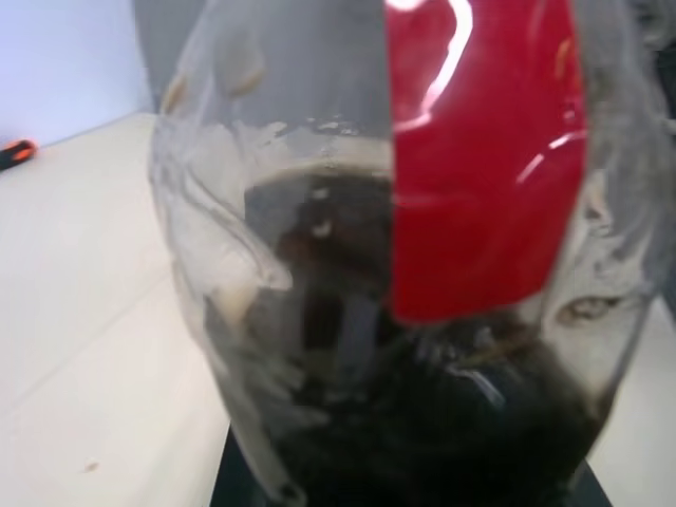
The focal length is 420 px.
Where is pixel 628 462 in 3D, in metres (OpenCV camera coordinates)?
(0.144, 0.102, 0.202)

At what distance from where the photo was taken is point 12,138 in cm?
56.9

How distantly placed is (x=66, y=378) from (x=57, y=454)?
0.183ft

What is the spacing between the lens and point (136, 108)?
77.5cm

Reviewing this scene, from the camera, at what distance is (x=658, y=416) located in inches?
8.97

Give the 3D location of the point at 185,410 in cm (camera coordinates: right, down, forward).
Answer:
(-9.2, 9.3, 24.8)

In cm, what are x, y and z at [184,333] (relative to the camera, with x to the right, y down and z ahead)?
(-10.0, 5.0, 26.9)

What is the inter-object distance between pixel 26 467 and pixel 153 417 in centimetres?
6.4

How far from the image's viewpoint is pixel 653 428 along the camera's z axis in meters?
0.221

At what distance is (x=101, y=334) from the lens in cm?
29.7

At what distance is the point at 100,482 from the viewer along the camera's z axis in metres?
0.211

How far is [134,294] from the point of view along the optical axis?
33.5cm

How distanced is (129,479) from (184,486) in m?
0.030

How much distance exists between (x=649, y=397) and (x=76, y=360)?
0.358 meters

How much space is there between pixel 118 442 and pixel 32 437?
0.049 m

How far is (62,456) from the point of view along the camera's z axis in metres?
0.221

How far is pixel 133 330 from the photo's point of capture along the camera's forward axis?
0.301 metres
